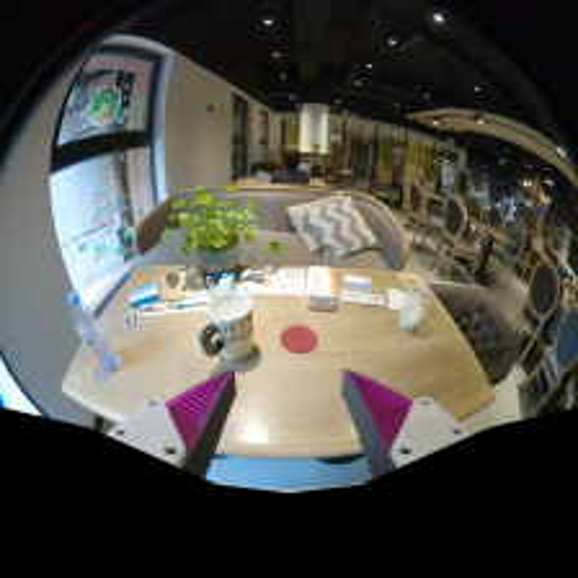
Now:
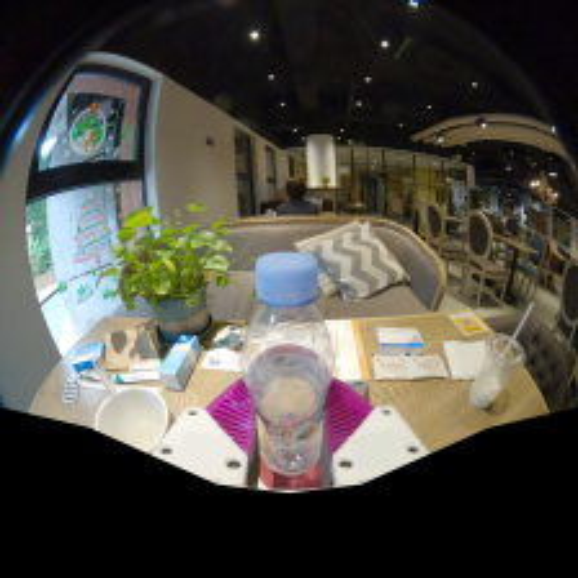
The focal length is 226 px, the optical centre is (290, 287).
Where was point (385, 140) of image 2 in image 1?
[380, 115]
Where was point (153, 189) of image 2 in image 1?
[161, 155]
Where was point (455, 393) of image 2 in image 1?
[390, 317]
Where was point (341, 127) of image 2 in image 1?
[338, 99]
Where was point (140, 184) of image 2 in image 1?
[148, 151]
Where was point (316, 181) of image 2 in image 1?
[307, 147]
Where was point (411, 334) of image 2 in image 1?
[365, 280]
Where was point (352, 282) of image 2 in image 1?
[332, 244]
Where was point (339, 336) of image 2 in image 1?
[319, 275]
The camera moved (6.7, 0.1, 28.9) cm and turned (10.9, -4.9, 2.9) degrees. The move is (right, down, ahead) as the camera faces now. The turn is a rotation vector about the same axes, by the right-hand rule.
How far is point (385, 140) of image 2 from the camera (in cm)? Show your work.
In image 1: (380, 115)
Lens distortion: too large to triangulate
Estimated depth: about 448.5 cm
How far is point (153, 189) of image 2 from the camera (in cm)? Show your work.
In image 1: (161, 155)
Lens distortion: too large to triangulate
Estimated depth: about 142.7 cm
